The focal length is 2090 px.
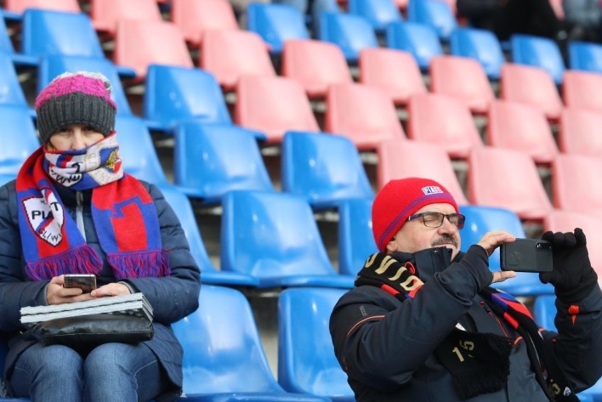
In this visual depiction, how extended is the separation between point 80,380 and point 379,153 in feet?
11.9

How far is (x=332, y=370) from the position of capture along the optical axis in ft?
15.4

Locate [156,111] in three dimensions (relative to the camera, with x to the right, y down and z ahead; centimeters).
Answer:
(-49, -30, 702)

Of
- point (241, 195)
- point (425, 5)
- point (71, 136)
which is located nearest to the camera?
point (71, 136)

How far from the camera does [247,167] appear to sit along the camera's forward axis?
6465 millimetres

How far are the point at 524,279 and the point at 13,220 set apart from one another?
2.45m

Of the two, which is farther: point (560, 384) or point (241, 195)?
point (241, 195)

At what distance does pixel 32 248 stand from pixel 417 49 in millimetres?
6453

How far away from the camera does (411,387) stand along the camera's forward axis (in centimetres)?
344

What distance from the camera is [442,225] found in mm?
3896

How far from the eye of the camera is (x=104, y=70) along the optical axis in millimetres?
6817

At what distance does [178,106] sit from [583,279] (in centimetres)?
348

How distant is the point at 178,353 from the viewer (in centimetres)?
395

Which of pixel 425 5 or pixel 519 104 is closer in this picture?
pixel 519 104

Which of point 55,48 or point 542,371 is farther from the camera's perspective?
point 55,48

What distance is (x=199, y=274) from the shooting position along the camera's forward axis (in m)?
4.09

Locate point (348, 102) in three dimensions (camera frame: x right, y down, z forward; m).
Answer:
(0.18, -0.37, 7.86)

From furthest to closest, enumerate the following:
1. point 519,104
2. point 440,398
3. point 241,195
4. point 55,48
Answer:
1. point 519,104
2. point 55,48
3. point 241,195
4. point 440,398

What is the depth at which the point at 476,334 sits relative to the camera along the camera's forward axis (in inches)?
135

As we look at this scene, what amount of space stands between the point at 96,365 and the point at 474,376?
0.63 m

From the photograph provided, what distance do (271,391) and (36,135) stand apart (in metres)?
1.43

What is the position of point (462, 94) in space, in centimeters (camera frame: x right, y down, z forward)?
(72, -47, 931)

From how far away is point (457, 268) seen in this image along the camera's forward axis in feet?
10.9
